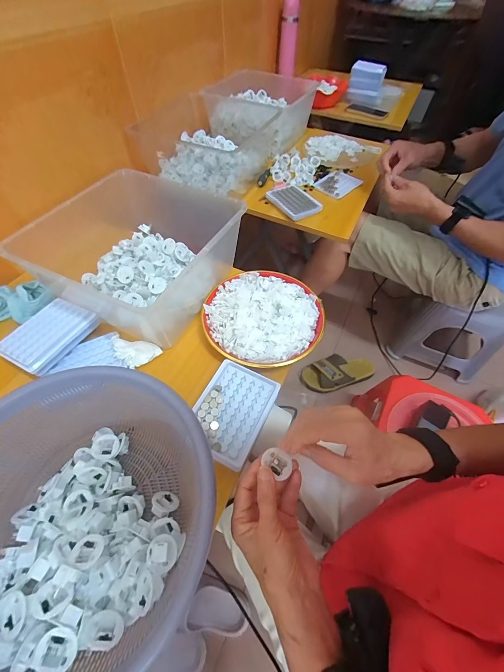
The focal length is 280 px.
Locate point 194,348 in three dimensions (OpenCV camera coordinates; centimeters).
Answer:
(-10.1, 2.2, 48.7)

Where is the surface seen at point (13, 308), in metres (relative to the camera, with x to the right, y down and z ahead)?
(-0.425, -0.049, 0.492)

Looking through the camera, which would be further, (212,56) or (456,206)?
(212,56)

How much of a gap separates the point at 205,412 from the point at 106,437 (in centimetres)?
13.5

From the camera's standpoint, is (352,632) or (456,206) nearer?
(352,632)

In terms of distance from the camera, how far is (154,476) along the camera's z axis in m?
0.369

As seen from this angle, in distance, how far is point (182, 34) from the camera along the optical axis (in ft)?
2.463

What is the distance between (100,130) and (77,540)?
774 millimetres

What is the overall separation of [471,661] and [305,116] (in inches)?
49.99

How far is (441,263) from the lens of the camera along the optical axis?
0.689m

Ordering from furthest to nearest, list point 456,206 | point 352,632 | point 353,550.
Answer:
1. point 456,206
2. point 353,550
3. point 352,632

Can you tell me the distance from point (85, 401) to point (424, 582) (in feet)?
1.323

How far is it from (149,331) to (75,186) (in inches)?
17.43

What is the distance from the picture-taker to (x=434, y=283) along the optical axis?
0.728 meters

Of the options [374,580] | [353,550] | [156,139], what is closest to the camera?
[374,580]

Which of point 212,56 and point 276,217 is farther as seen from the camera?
point 212,56

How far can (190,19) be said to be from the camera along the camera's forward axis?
734 millimetres

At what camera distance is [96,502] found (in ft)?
1.082

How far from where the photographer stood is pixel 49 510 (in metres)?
0.321

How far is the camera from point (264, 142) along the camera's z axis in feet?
2.806

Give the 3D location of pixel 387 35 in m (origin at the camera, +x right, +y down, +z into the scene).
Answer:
(0.622, -1.384, 1.271)

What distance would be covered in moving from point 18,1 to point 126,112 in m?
0.243

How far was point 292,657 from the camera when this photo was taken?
0.213m
